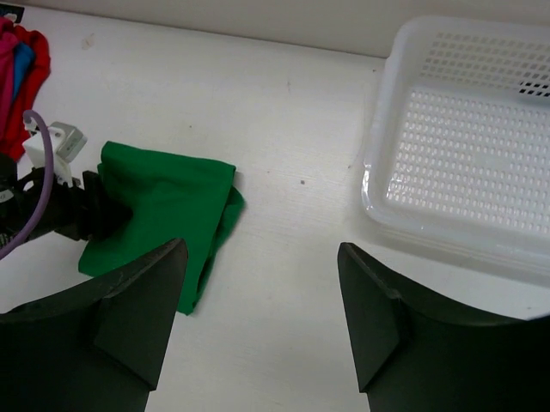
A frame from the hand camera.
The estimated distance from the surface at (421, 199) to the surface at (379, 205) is 12.0 centimetres.
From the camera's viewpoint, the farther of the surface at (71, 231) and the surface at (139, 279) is the surface at (71, 231).
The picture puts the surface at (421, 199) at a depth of 48.8 centimetres.
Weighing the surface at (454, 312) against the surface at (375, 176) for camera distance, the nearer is the surface at (454, 312).
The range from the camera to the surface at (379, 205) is 40.6 centimetres.
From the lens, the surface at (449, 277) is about 47.1 centimetres away.
